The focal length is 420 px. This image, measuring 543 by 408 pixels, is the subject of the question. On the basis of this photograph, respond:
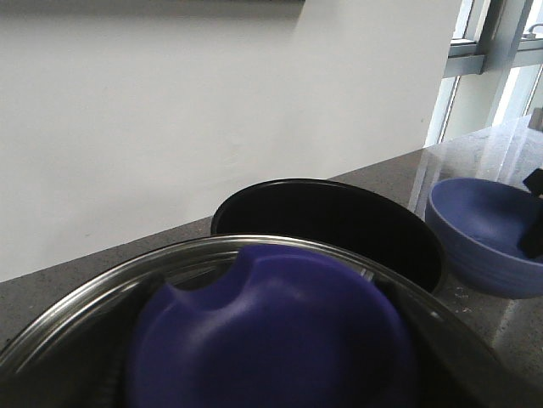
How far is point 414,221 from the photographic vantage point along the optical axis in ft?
1.11

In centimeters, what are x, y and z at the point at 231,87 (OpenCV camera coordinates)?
(-4.9, -11.9, 50.3)

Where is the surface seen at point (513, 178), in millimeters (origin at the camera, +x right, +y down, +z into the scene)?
(446, -17, 780)

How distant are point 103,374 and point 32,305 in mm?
398

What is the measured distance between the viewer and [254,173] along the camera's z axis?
0.59 meters

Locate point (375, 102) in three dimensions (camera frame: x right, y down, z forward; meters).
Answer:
(0.173, -0.142, 0.703)

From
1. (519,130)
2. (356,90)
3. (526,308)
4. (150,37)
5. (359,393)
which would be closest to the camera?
(359,393)

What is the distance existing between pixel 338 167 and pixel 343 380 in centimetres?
63.9

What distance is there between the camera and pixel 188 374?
8.2 centimetres

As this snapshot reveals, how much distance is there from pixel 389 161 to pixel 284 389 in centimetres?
75.0

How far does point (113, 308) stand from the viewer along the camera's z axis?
84 mm

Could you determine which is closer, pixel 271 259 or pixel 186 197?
pixel 271 259

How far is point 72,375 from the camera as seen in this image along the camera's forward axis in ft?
0.21

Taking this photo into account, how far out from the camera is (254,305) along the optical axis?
9.2cm

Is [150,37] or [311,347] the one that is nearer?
[311,347]

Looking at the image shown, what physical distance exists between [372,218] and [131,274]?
0.863 feet

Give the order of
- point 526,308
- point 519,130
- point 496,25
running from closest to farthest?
1. point 526,308
2. point 519,130
3. point 496,25

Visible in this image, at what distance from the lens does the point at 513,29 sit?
4.864 ft

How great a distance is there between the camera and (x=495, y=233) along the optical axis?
1.507 ft

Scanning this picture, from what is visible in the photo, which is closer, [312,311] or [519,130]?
[312,311]

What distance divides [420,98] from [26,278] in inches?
27.06

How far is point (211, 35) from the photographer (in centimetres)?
45.8

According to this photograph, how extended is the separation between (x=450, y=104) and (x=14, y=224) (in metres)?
1.61
